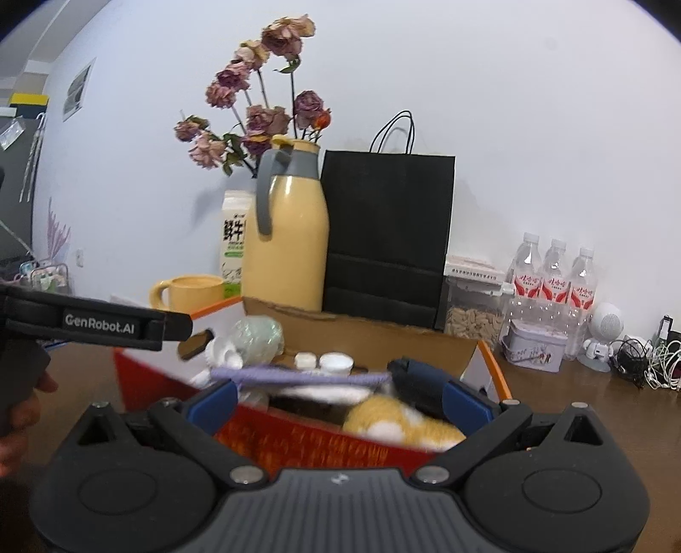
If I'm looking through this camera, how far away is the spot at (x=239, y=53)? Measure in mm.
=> 432 mm
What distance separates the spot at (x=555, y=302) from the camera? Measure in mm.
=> 497 mm
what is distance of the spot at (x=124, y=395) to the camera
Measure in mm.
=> 230 mm
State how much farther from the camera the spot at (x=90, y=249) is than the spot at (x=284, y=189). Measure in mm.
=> 660 mm
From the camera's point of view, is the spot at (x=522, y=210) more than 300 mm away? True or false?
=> true
